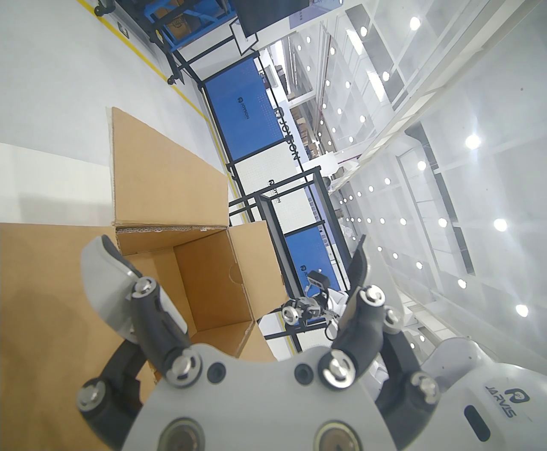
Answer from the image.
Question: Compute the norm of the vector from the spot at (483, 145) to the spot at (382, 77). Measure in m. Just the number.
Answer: 2.28

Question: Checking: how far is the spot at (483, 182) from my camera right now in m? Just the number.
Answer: 3.30

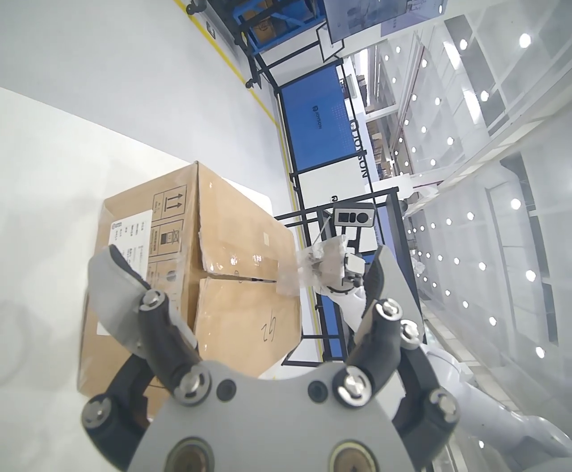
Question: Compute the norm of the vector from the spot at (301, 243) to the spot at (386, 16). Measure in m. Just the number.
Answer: 2.83

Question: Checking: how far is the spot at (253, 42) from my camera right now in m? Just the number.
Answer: 2.50

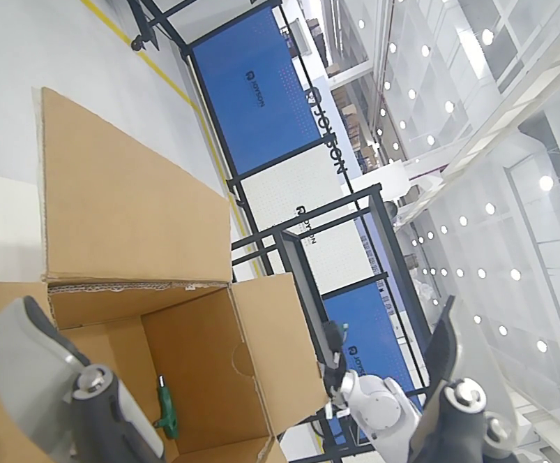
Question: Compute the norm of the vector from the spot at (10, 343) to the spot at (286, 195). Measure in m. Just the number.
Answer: 3.20

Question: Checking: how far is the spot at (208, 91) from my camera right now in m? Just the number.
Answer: 3.54

